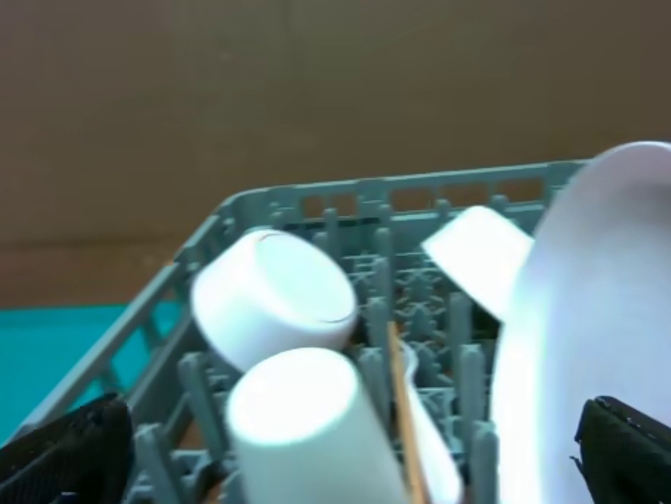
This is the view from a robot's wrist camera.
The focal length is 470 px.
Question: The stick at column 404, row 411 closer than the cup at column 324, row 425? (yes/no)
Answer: no

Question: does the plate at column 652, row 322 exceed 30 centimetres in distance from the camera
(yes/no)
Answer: no

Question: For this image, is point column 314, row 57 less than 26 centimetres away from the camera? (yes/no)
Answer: no

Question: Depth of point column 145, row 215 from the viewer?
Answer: 69.0 centimetres

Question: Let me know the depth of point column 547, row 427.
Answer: 24.7 centimetres

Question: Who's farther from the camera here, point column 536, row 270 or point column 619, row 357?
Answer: point column 536, row 270

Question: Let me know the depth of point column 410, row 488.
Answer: 24.7 centimetres

